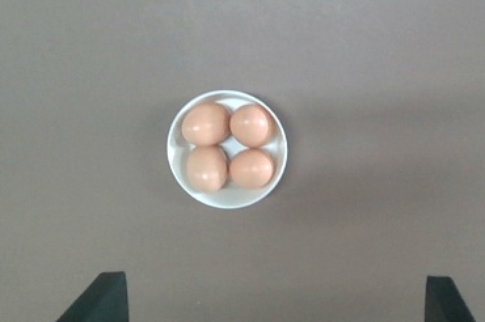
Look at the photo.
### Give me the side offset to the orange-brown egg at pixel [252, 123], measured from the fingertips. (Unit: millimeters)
left: 47

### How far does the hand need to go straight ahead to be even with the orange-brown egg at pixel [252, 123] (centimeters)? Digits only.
33.2

